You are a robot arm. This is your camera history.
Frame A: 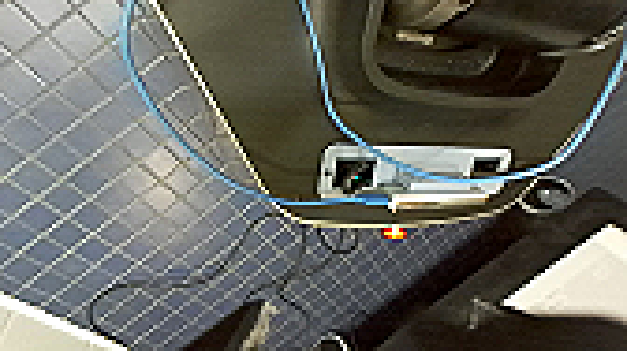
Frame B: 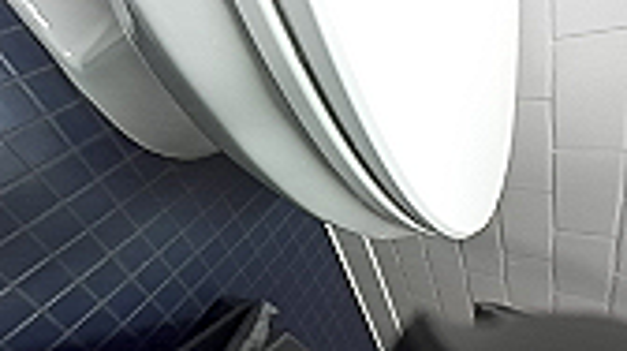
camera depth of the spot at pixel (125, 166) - 51.1 cm
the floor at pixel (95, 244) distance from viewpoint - 48.4 cm
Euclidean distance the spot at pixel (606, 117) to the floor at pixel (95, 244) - 70.7 cm
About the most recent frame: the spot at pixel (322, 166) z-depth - 20.3 cm
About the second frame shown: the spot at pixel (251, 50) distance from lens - 15.5 cm
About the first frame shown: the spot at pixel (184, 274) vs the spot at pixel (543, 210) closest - the spot at pixel (184, 274)
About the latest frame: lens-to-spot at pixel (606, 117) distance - 41.3 cm
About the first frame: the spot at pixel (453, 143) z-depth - 32.3 cm
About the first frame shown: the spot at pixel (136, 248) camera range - 63.9 cm
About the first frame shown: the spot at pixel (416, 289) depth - 102.7 cm
